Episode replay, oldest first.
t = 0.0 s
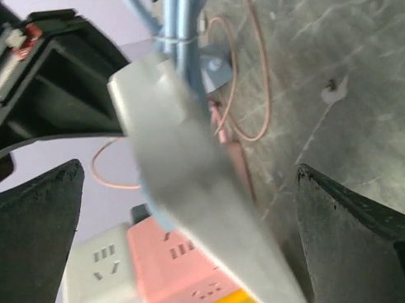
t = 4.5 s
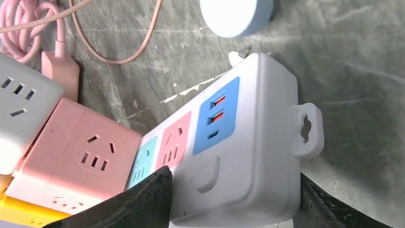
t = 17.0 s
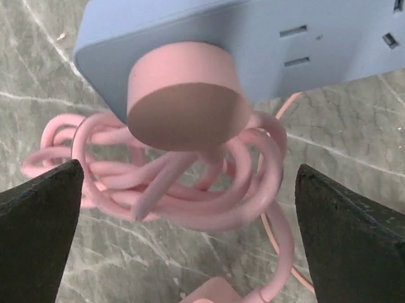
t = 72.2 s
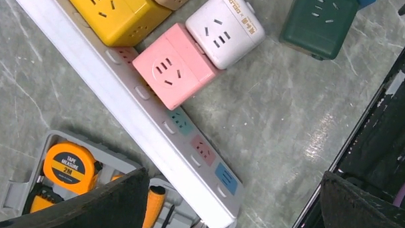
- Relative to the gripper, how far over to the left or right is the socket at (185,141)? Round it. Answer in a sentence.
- I'd say 2 inches to the left.
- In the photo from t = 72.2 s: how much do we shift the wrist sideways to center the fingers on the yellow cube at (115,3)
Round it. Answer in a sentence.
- My estimate is 4 inches to the left.
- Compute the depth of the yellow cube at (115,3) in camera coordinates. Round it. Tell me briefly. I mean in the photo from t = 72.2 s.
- Looks like 10 inches.
